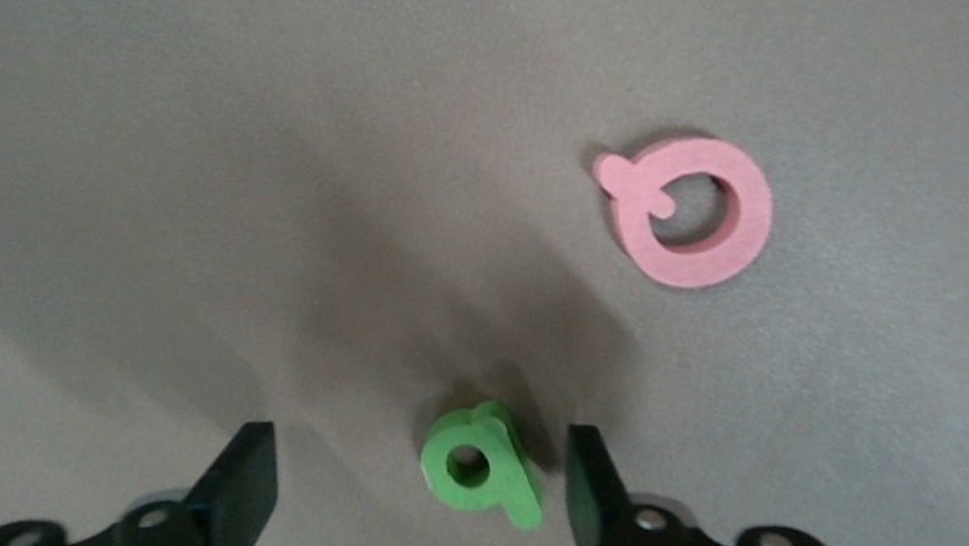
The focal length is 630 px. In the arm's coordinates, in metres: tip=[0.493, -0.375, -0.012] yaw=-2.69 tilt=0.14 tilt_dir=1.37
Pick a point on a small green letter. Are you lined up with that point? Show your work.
Small green letter: pixel (482, 464)
Going straight down, the gripper lands at: (419, 470)
Gap right in the picture ≈ 0.016 m
Gap up in the picture ≈ 0.004 m
Picture right, in the arm's axes = (cos(yaw), sin(yaw)) = (cos(-2.69), sin(-2.69)) = (-0.900, -0.436)
Picture up, in the arm's axes = (-sin(yaw), cos(yaw)) = (0.436, -0.900)
Move = gap right × picture right + gap up × picture up = 0.016 × (-0.900, -0.436) + 0.004 × (0.436, -0.900) = (-0.013, -0.011) m
Goal = tip + move = (0.493, -0.375) + (-0.013, -0.011) = (0.480, -0.386) m
Distance to move = √((-0.013)² + (-0.011)²) = 0.017 m
Lined up (within 0.02 m)? 0.017 < 0.02, so yes
